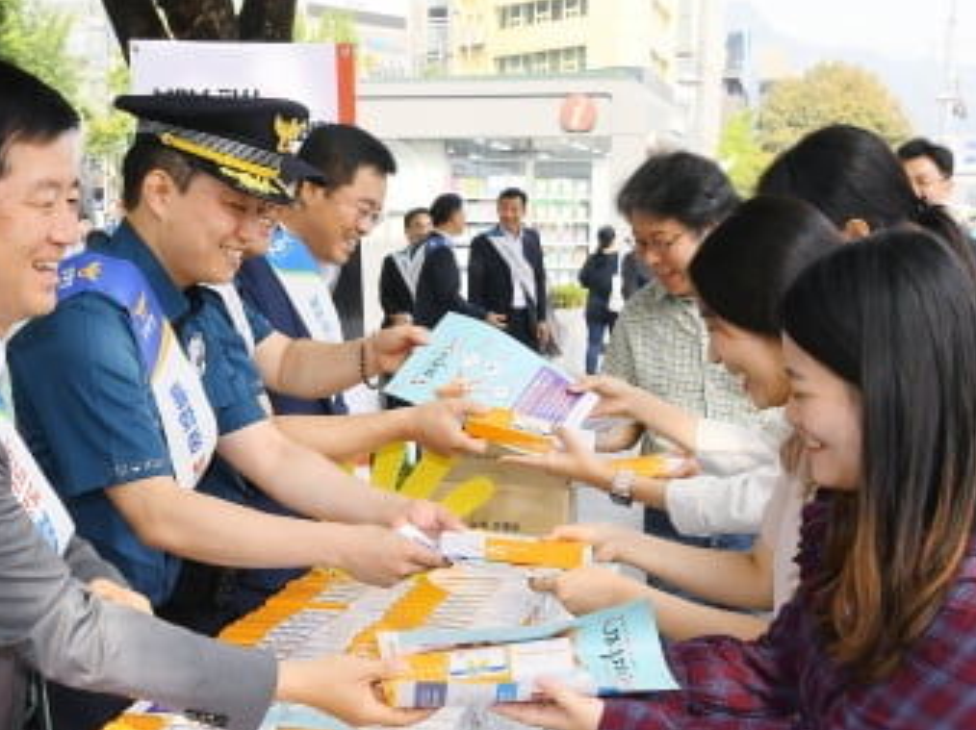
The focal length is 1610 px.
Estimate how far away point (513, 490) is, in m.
3.576
